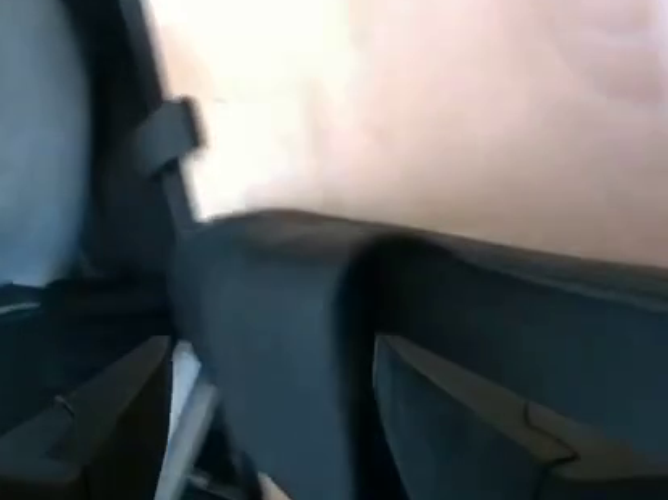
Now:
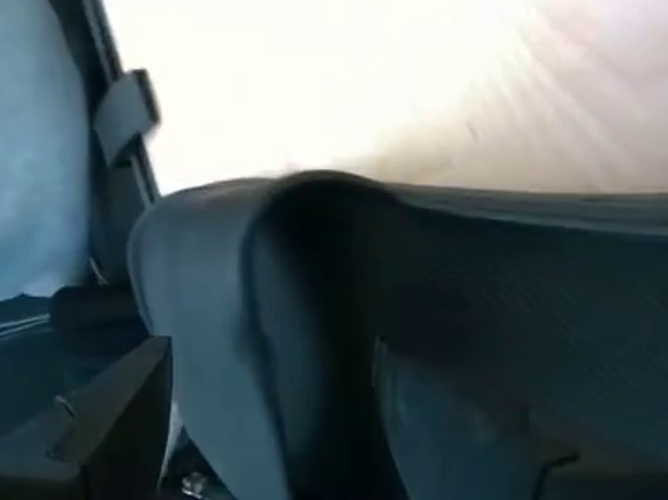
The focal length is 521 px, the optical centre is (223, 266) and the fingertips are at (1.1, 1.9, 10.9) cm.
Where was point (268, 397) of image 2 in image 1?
[348, 414]
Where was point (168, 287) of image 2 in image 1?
[236, 307]
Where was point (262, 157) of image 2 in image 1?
[297, 180]
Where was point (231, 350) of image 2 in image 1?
[313, 374]
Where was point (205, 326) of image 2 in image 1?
[281, 349]
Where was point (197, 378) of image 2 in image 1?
[260, 390]
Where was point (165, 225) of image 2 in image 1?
[240, 257]
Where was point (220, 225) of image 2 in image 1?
[305, 264]
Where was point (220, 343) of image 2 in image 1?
[299, 366]
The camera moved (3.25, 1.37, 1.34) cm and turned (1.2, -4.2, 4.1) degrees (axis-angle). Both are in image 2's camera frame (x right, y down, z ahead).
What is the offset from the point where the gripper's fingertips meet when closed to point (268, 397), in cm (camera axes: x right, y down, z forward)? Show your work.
Same point in image 1: (348, 414)
Lens distortion: small
Without the rotation = (348, 414) rotated by (-1.2, 4.2, -4.1) degrees = (401, 418)
Shift in x = 401 - 268 = 133 px
Pixels from centre = 401 - 223 = 178 px
Depth = (focal length × move right - pixels from centre × move ahead) / shift = (521 × 3.25 - 178 × 1.34) / 133 = (1693.25 - 238.52) / 133 = 1454.73 / 133 = 10.9 cm
Right of the camera = (x - centre x) × depth / focal length = (268 - 223) × 10.9 / 521 = 0.9 cm
Down from the camera = (y - centre y) × depth / focal length = (397 - 266) × 10.9 / 521 = 2.7 cm
From the fingertips = (right, down, depth) - fingertips = (0.9, 2.7, 10.9) - (1.1, 1.9, 10.9) = (-0.2, 0.8, 0.0) cm
Is that point where the fingertips would close? yes
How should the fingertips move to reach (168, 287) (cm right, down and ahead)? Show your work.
Same point in image 1: (236, 307)
Lens distortion: small
Without the rotation = (236, 307) rotated by (-1.2, 4.2, -4.1) degrees = (278, 316)
Shift in x = 278 - 168 = 110 px
Pixels from centre = 278 - 223 = 55 px
Depth = (focal length × move right - pixels from centre × move ahead) / shift = (521 × 3.25 - 55 × 1.34) / 110 = (1693.25 - 73.7) / 110 = 1619.55 / 110 = 14.7 cm
Right of the camera = (x - centre x) × depth / focal length = (168 - 223) × 14.7 / 521 = -1.6 cm
Down from the camera = (y - centre y) × depth / focal length = (287 - 266) × 14.7 / 521 = 0.6 cm
From the fingertips = (right, down, depth) - fingertips = (-1.6, 0.6, 14.7) - (1.1, 1.9, 10.9) = (-2.7, -1.3, 3.8) cm
Is that point where the fingertips would close? no
